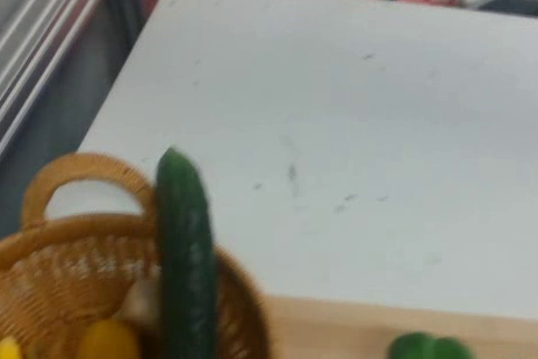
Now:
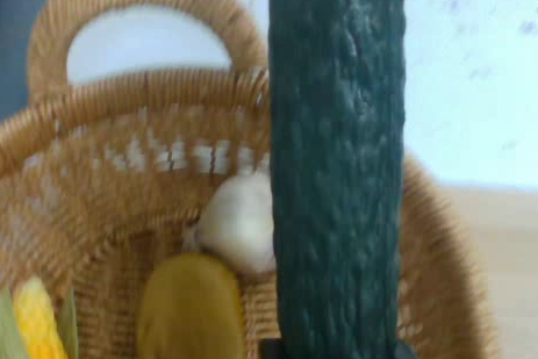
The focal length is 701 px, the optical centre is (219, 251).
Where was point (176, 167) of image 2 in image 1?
[110, 276]
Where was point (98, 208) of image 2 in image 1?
[56, 299]
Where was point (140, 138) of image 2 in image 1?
[87, 256]
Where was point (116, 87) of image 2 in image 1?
[75, 222]
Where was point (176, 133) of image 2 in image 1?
[110, 254]
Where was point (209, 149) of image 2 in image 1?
[132, 265]
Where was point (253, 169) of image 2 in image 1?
[156, 277]
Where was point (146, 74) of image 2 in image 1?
[94, 216]
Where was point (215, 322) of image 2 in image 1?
out of view
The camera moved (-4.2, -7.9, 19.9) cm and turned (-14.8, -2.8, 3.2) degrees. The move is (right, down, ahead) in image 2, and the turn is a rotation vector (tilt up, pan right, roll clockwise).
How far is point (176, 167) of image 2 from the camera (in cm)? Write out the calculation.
In image 1: (110, 276)
Lens distortion: small
Without the rotation = (110, 276) rotated by (14.8, 2.8, -3.2) degrees = (139, 98)
Parallax in y = 98 − 167 = -69 px
Pixels from centre = 98 − 251 = -153 px
Depth = (focal length × move down − pixels from centre × move ahead) / parallax = (701 × (-7.9) − (-153) × 19.9) / (-69) = (-5537.9 − (-3044.7)) / (-69) = -2493.2 / (-69) = 36.1 cm
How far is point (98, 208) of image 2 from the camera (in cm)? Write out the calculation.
In image 1: (56, 299)
Lens distortion: small
Without the rotation = (56, 299) rotated by (14.8, 2.8, -3.2) degrees = (88, 125)
Parallax in y = 125 − 208 = -83 px
Pixels from centre = 125 − 251 = -126 px
Depth = (focal length × move down − pixels from centre × move ahead) / parallax = (701 × (-7.9) − (-126) × 19.9) / (-83) = (-5537.9 − (-2507.4)) / (-83) = -3030.5 / (-83) = 36.5 cm
